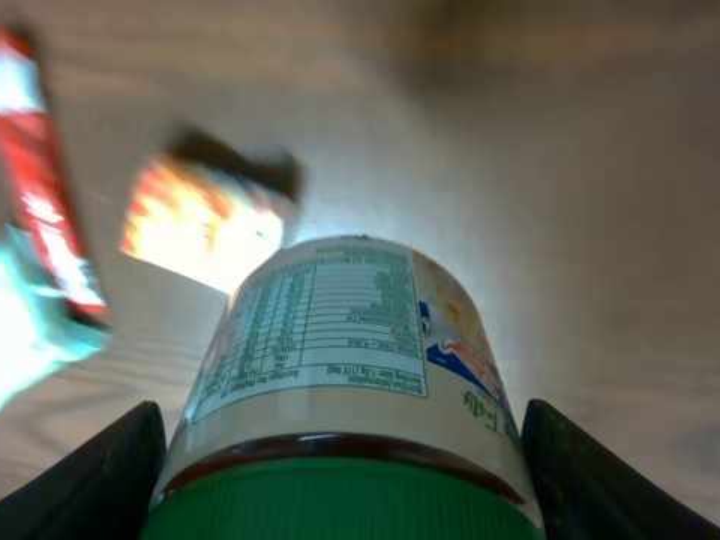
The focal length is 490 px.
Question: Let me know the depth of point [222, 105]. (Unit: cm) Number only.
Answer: 23.8

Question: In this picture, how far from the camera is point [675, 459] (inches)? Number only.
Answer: 11.0

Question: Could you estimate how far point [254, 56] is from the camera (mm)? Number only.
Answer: 228

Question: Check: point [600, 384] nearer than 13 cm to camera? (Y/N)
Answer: N.

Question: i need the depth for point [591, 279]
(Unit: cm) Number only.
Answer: 24.7

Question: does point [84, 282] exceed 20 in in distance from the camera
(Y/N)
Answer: N.

